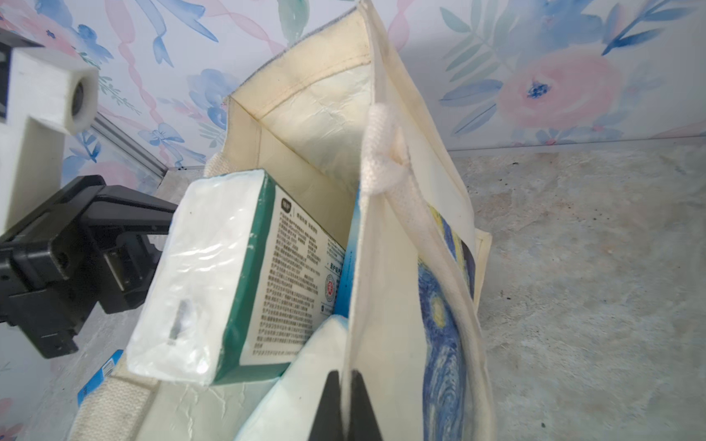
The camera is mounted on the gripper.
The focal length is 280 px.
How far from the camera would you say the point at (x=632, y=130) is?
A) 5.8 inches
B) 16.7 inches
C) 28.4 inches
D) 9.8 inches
B)
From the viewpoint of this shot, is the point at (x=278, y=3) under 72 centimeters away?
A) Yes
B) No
A)
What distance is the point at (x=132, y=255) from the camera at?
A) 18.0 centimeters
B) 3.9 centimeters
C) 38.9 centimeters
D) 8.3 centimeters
A)
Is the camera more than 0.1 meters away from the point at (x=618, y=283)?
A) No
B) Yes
B)
